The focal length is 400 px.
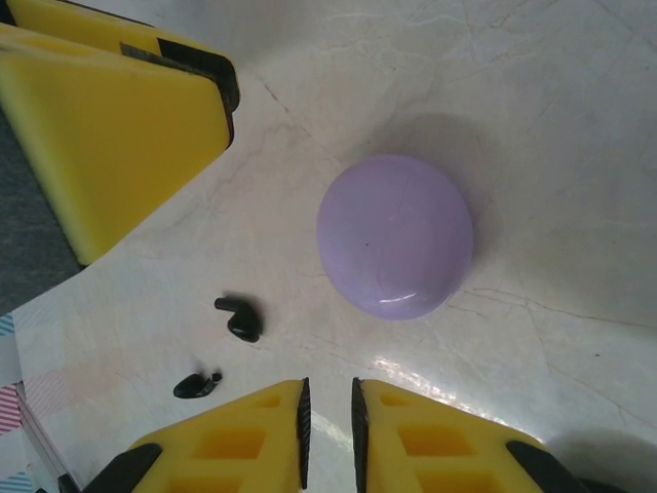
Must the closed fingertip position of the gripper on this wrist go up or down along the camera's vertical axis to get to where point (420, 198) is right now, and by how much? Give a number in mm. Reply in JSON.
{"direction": "up", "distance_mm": 48}

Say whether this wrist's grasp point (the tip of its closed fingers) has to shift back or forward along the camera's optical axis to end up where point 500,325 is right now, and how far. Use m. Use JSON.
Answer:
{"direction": "forward", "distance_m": 0.022}

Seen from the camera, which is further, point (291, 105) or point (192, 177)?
point (291, 105)

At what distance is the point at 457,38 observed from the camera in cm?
10.9

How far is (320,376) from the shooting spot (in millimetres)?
168

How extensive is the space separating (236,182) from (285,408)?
12.6cm

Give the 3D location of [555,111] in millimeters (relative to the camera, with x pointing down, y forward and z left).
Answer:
(-33, 97, -56)

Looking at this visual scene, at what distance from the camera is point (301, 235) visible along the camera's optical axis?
0.16 m

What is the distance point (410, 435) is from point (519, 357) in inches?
2.35

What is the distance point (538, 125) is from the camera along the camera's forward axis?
0.328ft

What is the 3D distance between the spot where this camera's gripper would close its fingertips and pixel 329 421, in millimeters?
86

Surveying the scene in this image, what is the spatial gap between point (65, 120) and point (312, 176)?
9.6 cm

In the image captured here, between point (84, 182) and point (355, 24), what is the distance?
0.325ft

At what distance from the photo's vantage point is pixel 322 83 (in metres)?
0.14

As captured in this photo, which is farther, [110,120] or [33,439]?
[33,439]

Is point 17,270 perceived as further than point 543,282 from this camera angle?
No

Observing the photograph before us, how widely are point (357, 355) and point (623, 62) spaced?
11.7 centimetres

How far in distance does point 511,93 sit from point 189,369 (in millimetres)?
222

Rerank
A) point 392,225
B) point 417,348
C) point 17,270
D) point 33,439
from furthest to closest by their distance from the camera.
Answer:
1. point 33,439
2. point 417,348
3. point 392,225
4. point 17,270

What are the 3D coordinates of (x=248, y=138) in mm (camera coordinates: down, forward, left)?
(-47, 171, 32)

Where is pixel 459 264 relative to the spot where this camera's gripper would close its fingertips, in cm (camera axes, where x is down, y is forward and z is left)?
(-3.1, 1.5, -3.5)

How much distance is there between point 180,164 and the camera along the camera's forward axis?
0.276 ft

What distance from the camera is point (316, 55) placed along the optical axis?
0.14 metres

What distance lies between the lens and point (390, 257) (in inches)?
4.40

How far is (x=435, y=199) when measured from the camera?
10.5 cm

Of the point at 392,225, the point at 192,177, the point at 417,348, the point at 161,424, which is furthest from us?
the point at 161,424

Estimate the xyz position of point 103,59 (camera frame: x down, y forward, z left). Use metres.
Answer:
(-0.033, 0.069, 0.038)
